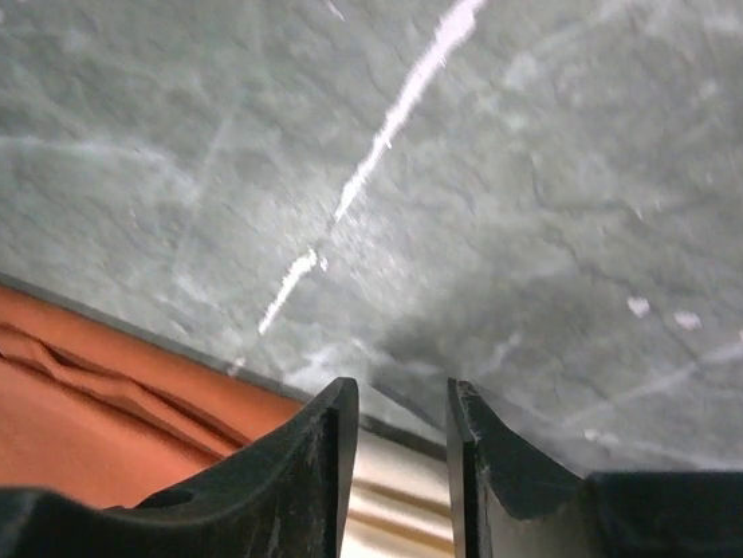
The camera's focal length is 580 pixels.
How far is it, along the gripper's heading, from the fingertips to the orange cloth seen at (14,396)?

1.8 cm

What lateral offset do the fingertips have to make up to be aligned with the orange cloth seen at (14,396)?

left 12.7 cm

